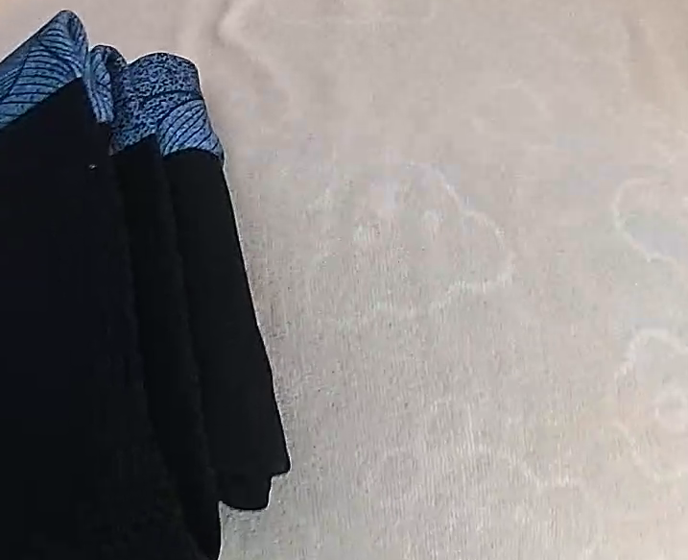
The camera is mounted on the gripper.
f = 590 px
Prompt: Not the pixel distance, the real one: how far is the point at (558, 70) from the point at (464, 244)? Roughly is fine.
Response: It's about 8 cm.

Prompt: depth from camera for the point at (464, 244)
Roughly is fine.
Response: Roughly 19 cm from the viewpoint.

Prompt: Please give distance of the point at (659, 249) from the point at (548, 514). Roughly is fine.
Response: roughly 10 cm

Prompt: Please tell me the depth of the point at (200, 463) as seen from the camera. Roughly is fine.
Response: That's 14 cm.

